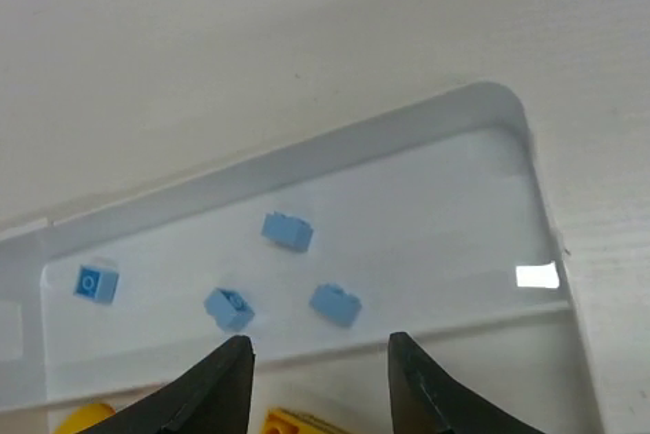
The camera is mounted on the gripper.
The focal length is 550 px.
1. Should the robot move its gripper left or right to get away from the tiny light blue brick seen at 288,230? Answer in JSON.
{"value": "right"}
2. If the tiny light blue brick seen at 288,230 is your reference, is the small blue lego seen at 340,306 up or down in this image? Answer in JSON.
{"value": "down"}
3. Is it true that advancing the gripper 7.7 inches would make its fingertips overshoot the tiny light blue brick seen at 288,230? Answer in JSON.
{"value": true}
